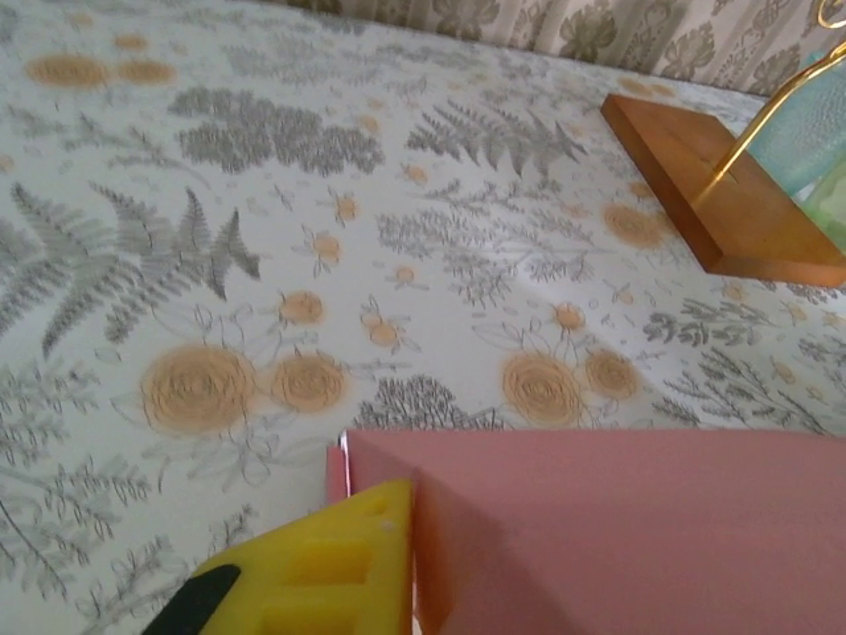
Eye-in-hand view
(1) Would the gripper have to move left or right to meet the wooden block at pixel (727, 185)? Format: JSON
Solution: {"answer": "right"}
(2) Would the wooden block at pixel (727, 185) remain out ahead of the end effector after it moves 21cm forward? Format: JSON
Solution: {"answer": true}
